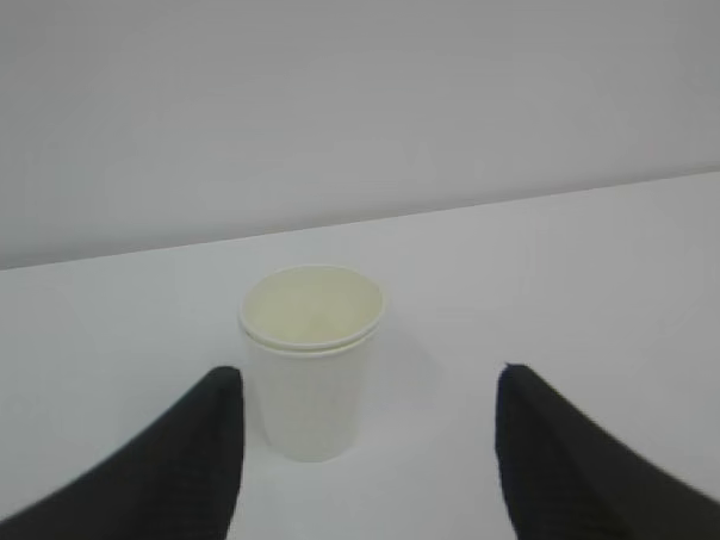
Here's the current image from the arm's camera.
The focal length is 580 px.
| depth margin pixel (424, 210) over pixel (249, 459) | 29.4 cm |
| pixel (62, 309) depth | 42.9 cm |
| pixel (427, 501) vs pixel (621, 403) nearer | pixel (427, 501) |
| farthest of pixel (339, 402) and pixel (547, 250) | pixel (547, 250) |
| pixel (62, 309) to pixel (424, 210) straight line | 34.9 cm |
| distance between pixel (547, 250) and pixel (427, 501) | 28.7 cm |
